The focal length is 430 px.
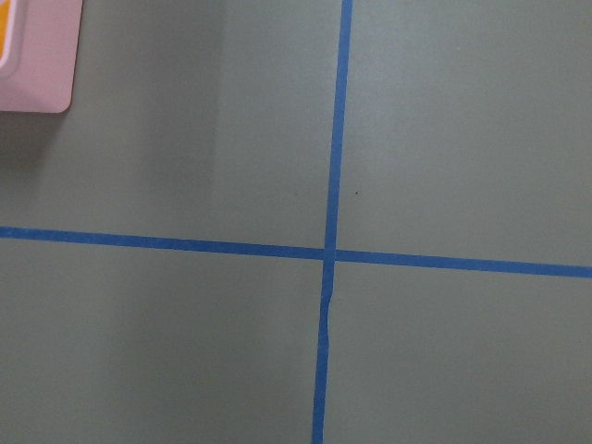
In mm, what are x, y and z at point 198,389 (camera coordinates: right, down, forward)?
(-84, 144, 363)

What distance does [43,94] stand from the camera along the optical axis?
13.77 inches

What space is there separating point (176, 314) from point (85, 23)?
0.284 metres

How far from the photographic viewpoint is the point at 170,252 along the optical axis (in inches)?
14.81

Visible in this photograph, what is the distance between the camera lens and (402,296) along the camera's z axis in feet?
1.227

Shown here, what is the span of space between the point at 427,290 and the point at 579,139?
0.200 m

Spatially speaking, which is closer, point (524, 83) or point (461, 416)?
point (461, 416)

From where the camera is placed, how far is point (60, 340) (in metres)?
0.367

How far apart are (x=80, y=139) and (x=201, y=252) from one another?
15.2 centimetres

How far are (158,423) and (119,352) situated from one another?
0.068 meters

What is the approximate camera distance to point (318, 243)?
0.378 metres

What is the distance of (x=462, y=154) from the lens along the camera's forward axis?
38.9 cm

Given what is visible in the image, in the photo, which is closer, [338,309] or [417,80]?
[338,309]

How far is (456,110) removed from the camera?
1.290 feet

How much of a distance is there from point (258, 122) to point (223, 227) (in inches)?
3.96

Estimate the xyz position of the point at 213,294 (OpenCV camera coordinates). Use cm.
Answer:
(-7.3, 6.4, 37.2)

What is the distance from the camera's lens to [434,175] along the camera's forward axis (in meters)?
0.386

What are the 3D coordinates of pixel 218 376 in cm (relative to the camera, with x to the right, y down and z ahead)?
(-6.7, 13.3, 36.4)

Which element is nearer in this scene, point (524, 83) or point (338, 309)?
point (338, 309)

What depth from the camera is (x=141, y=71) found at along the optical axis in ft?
1.295

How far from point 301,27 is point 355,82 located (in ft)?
0.243
